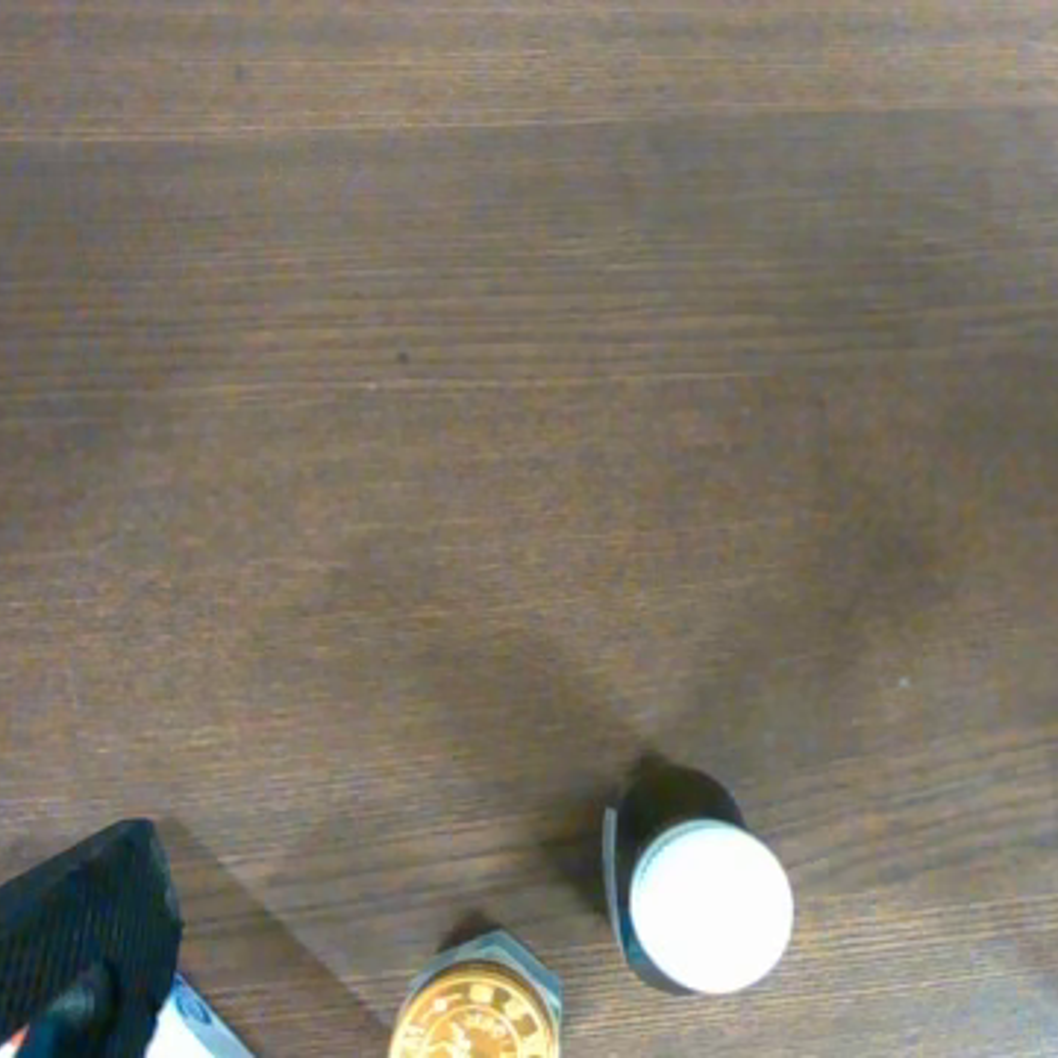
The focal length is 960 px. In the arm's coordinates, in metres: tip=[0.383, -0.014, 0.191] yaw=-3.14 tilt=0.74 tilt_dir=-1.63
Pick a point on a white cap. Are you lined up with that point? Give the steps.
White cap: pixel (709, 894)
Going straight down, the gripper lands at: (596, 830)
Offset right in the picture: about 0.020 m
Offset up in the picture: about -0.009 m
Picture right, in the arm's axes = (cos(yaw), sin(yaw)) = (cos(-3.14), sin(-3.14)) = (-1.000, -0.002)
Picture up, in the arm's axes = (-sin(yaw), cos(yaw)) = (0.002, -1.000)
Move = offset right * picture right + offset up * picture up = 0.020 * (-1.000, -0.002) + (-0.009) * (0.002, -1.000) = (-0.020, 0.009) m
Target = tip + move = (0.383, -0.014) + (-0.020, 0.009) = (0.363, -0.005) m
Length of the move = sqrt((-0.020)^2 + 0.009^2) = 0.022 m
Lined up (within 0.02 m)? 0.022 >= 0.02, so no
